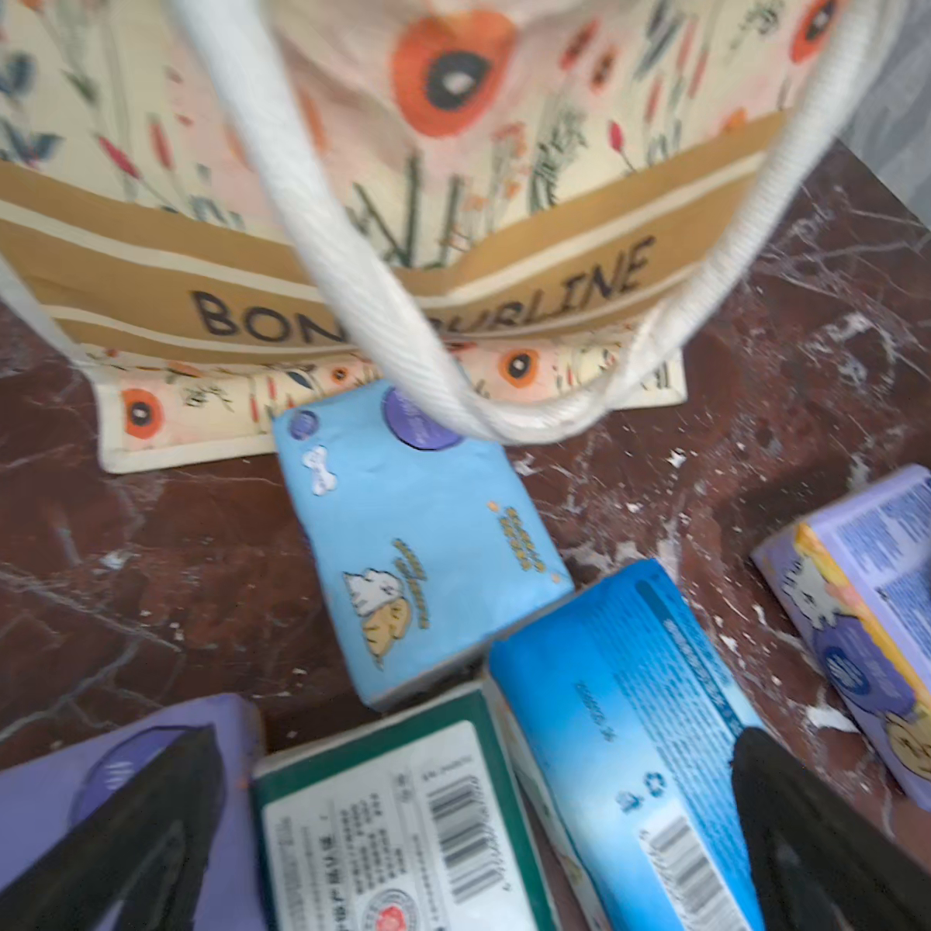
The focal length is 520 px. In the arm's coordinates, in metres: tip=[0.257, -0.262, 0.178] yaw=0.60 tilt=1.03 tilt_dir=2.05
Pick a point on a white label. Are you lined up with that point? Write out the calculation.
White label: pixel (406, 832)
Going straight down, the gripper lands at: (423, 780)
Gap right in the image ≈ -0.005 m
Gap up in the image ≈ -0.015 m
Image right, in the arm's axes = (cos(yaw), sin(yaw)) = (cos(0.60), sin(0.60)) = (0.825, 0.565)
Image up, in the arm's axes = (-sin(yaw), cos(yaw)) = (-0.565, 0.825)
Move = gap right × image right + gap up × image up = -0.005 × (0.825, 0.565) + (-0.015) × (-0.565, 0.825) = (0.004, -0.015) m
New position = tip + move = (0.257, -0.262) + (0.004, -0.015) = (0.261, -0.277) m
Distance to move = √(0.004² + (-0.015)²) = 0.016 m
Lined up (within 0.02 m)? 0.016 < 0.02, so yes
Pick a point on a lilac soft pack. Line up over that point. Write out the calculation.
Lilac soft pack: pixel (46, 797)
Going straight down, the gripper lands at: (423, 780)
Gap right in the image ≈ -0.122 m
Gap up in the image ≈ -0.004 m
Image right, in the arm's axes = (cos(yaw), sin(yaw)) = (cos(0.60), sin(0.60)) = (0.825, 0.565)
Image up, in the arm's axes = (-sin(yaw), cos(yaw)) = (-0.565, 0.825)
Move = gap right × image right + gap up × image up = -0.122 × (0.825, 0.565) + (-0.004) × (-0.565, 0.825) = (-0.098, -0.072) m
New position = tip + move = (0.257, -0.262) + (-0.098, -0.072) = (0.159, -0.334) m
Distance to move = √((-0.098)² + (-0.072)²) = 0.122 m
Lined up to begin with (within 0.02 m)? 0.122 ≥ 0.02, so no
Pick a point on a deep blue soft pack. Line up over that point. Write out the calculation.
Deep blue soft pack: pixel (616, 727)
Going straight down, the gripper lands at: (423, 780)
Gap right in the image ≈ 0.070 m
Gap up in the image ≈ 0.016 m
Image right, in the arm's axes = (cos(yaw), sin(yaw)) = (cos(0.60), sin(0.60)) = (0.825, 0.565)
Image up, in the arm's axes = (-sin(yaw), cos(yaw)) = (-0.565, 0.825)
Move = gap right × image right + gap up × image up = 0.070 × (0.825, 0.565) + 0.016 × (-0.565, 0.825) = (0.049, 0.053) m
New position = tip + move = (0.257, -0.262) + (0.049, 0.053) = (0.306, -0.209) m
Distance to move = √(0.049² + 0.053²) = 0.072 m
Lined up to begin with (within 0.02 m)? 0.072 ≥ 0.02, so no
